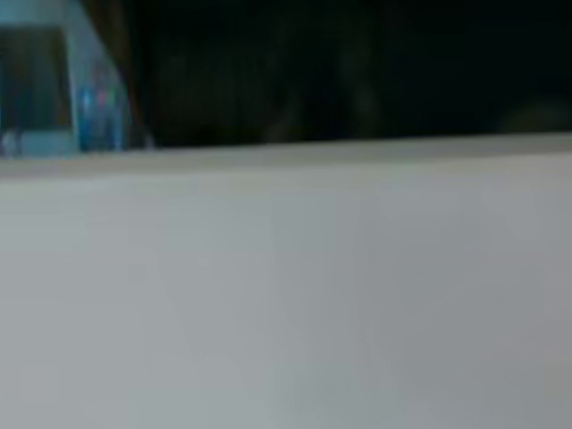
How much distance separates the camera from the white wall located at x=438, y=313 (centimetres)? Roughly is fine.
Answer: Close to 67cm.
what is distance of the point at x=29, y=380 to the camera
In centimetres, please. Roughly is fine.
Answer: Depth: 63cm.
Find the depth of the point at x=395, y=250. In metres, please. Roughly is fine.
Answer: I'd estimate 0.66m.
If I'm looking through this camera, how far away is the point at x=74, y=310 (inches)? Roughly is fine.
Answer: Estimated at 25in.
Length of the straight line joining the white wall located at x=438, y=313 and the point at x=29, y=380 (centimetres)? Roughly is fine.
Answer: 39cm or so.
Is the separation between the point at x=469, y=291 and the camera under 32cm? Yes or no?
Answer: no
